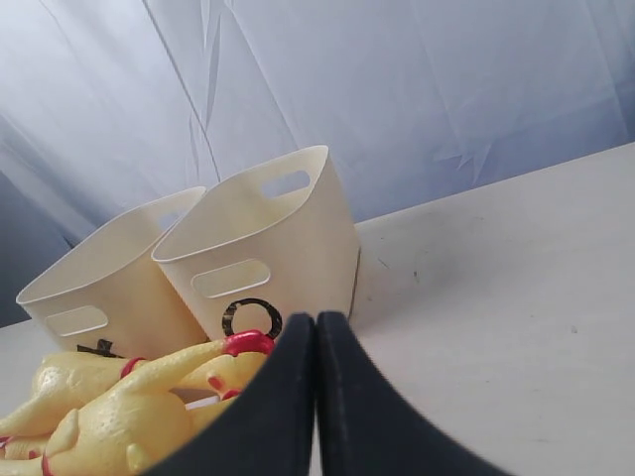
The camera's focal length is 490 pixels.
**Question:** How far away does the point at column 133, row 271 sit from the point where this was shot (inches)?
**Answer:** Roughly 20.0 inches

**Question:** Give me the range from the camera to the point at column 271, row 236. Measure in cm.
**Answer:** Roughly 43.6 centimetres

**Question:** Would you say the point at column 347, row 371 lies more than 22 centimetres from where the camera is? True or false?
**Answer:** False

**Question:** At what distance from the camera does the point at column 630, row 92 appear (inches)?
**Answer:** Roughly 28.6 inches

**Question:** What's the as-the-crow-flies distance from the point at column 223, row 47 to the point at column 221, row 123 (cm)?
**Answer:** Roughly 13.0 centimetres

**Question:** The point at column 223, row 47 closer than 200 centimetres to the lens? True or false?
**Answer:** True

